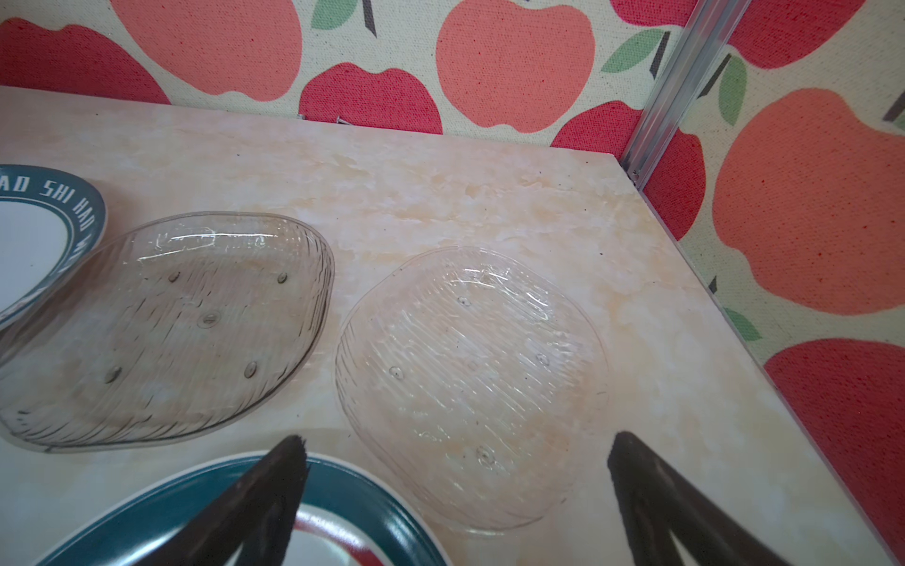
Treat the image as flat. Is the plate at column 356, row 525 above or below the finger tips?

Below.

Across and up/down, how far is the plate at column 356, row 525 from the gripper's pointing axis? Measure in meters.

0.041 m to the left, then 0.059 m down.

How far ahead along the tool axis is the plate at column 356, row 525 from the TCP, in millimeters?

About 12 mm.

